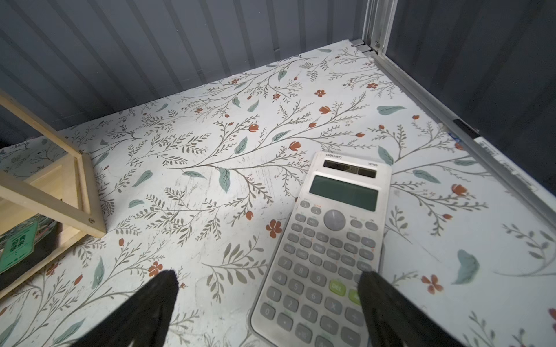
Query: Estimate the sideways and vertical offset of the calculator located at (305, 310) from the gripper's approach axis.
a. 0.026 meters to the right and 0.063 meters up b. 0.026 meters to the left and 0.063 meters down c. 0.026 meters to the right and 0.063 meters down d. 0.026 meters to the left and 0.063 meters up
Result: c
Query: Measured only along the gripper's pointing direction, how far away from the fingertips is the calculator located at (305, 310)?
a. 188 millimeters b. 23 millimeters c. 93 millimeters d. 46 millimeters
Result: b
